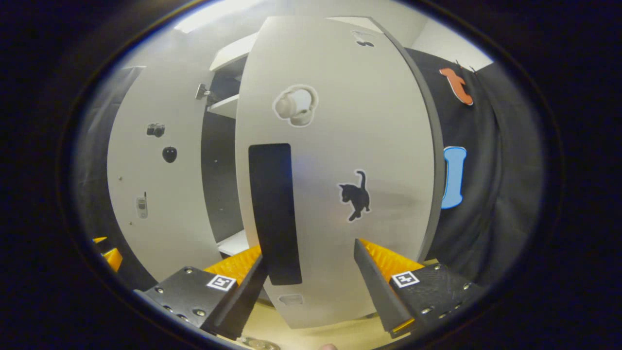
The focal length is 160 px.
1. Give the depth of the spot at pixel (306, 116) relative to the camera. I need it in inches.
That's 5.5 inches.
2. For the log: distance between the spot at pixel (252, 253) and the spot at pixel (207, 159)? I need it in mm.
That's roughly 343 millimeters.
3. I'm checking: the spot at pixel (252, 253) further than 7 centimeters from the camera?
yep
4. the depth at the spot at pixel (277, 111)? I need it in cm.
It's 13.6 centimeters away.
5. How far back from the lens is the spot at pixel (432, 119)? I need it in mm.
154 millimeters, roughly.
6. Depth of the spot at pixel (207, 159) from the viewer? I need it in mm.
340 millimeters.
